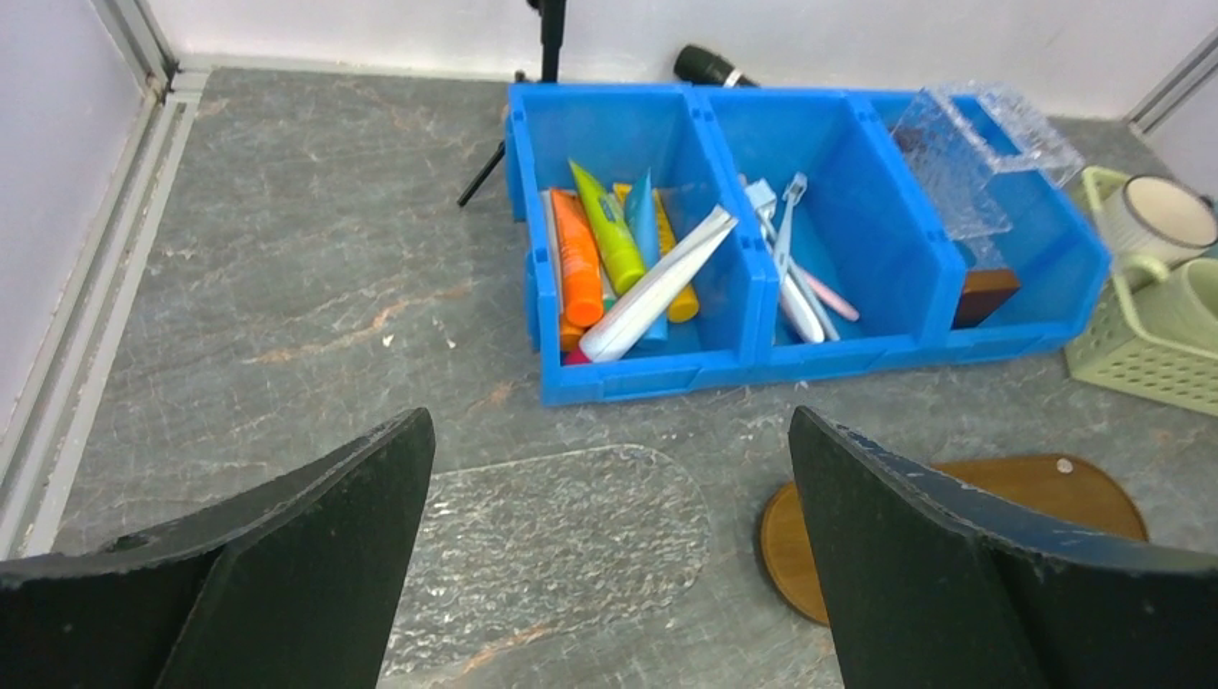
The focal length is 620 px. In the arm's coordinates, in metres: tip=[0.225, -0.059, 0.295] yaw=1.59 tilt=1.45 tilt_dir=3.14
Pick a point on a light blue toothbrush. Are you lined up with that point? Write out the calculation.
Light blue toothbrush: pixel (784, 240)
Where the gripper would land if lowered straight down: (545, 621)
Offset right in the picture ≈ 0.187 m
Offset up in the picture ≈ 0.296 m
Picture right, in the arm's axes = (cos(yaw), sin(yaw)) = (cos(1.59), sin(1.59)) = (-0.019, 1.000)
Picture up, in the arm's axes = (-sin(yaw), cos(yaw)) = (-1.000, -0.019)
Move = offset right * picture right + offset up * picture up = 0.187 * (-0.019, 1.000) + 0.296 * (-1.000, -0.019) = (-0.300, 0.181) m
New position = tip + move = (0.225, -0.059) + (-0.300, 0.181) = (-0.075, 0.122) m
Distance to move = sqrt((-0.300)^2 + 0.181^2) = 0.350 m
Lined up (within 0.02 m)? 0.350 >= 0.02, so no
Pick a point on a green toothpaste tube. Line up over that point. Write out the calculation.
Green toothpaste tube: pixel (609, 237)
Where the gripper would land if lowered straight down: (545, 621)
Offset right in the picture ≈ 0.033 m
Offset up in the picture ≈ 0.265 m
Picture right, in the arm's axes = (cos(yaw), sin(yaw)) = (cos(1.59), sin(1.59)) = (-0.019, 1.000)
Picture up, in the arm's axes = (-sin(yaw), cos(yaw)) = (-1.000, -0.019)
Move = offset right * picture right + offset up * picture up = 0.033 * (-0.019, 1.000) + 0.265 * (-1.000, -0.019) = (-0.266, 0.028) m
New position = tip + move = (0.225, -0.059) + (-0.266, 0.028) = (-0.041, -0.031) m
Distance to move = sqrt((-0.266)^2 + 0.028^2) = 0.267 m
Lined up already (within 0.02 m)? 0.267 >= 0.02, so no
